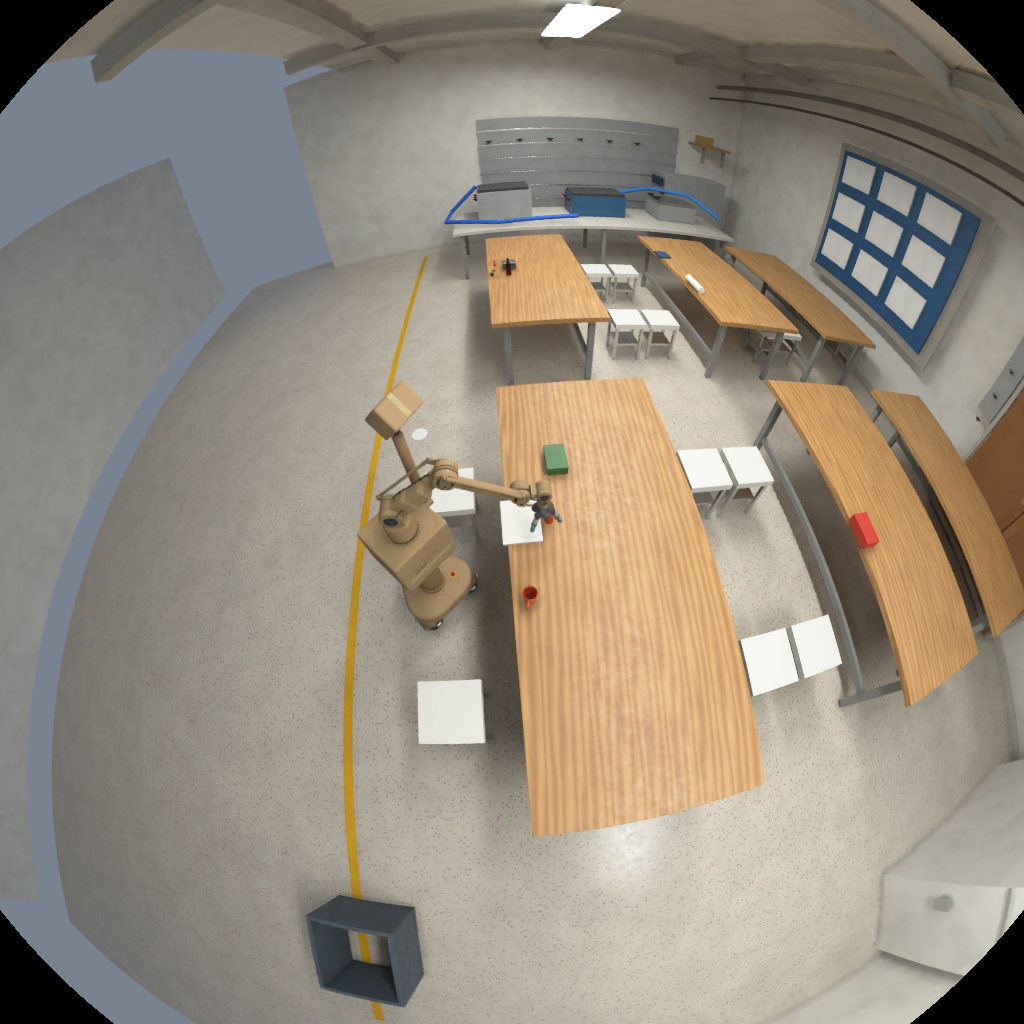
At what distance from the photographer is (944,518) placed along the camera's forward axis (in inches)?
90.70

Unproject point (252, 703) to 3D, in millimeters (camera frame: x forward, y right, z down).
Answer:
(2234, -1946, 1436)

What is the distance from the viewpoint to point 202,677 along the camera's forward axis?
7.612ft

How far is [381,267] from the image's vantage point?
620.6 cm

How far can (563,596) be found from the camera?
5.833 feet

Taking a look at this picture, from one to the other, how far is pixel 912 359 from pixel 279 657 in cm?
715.7

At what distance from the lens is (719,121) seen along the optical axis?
401.7 centimetres

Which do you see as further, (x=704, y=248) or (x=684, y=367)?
(x=704, y=248)

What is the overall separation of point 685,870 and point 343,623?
289.4cm

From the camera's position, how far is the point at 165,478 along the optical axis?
142.26 inches

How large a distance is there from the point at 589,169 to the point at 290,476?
7.340 m

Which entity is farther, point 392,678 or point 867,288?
point 867,288

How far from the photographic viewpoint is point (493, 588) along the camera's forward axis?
2.680 m

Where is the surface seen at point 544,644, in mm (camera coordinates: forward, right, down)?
(1661, 144, 587)

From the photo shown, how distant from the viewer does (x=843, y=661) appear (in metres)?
2.086

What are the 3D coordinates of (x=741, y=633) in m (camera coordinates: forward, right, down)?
(2.342, 1.621, 0.858)

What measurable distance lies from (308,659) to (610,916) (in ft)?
8.851

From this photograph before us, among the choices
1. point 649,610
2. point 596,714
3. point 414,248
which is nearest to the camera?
point 596,714

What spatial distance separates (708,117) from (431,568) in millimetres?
9093

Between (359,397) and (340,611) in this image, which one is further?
(359,397)

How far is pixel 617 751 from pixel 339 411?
396.2cm

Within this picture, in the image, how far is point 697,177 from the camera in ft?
16.519

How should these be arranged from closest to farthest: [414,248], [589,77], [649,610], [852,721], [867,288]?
[649,610] < [852,721] < [867,288] < [589,77] < [414,248]
